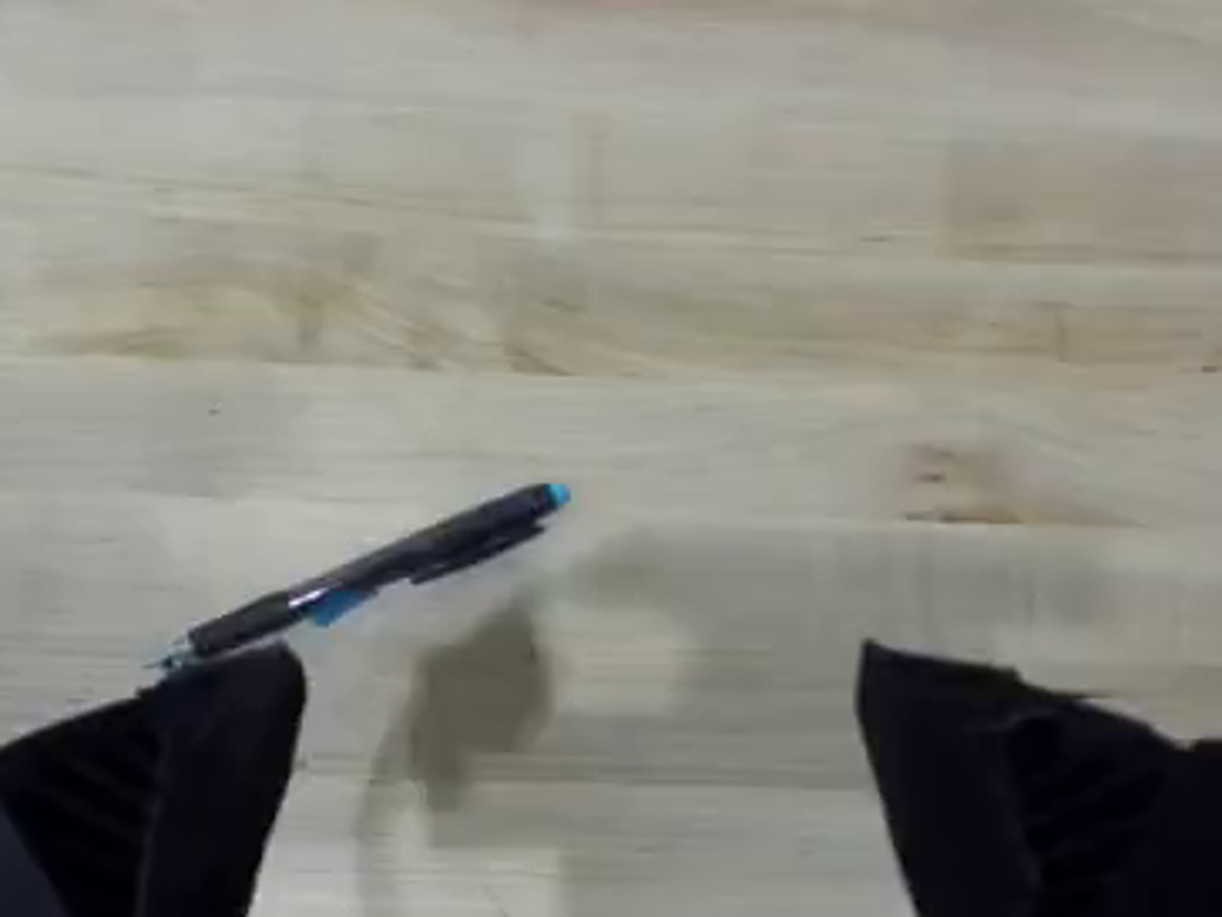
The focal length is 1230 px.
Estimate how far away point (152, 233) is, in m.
0.412
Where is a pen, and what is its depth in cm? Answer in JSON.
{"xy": [364, 582], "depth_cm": 40.3}
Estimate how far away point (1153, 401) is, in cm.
42.1
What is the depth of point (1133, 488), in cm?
42.0
